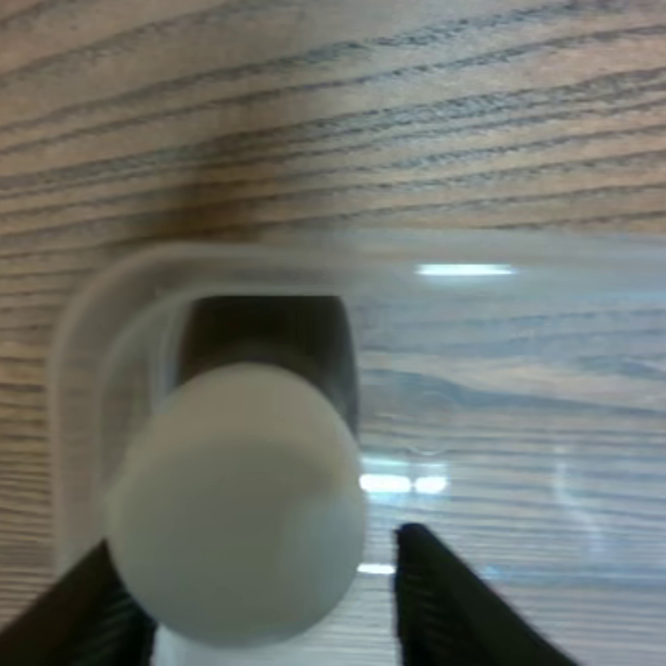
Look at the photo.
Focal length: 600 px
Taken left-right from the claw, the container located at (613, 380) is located 10.1 cm to the right.
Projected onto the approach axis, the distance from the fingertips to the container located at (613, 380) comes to 8.5 cm.
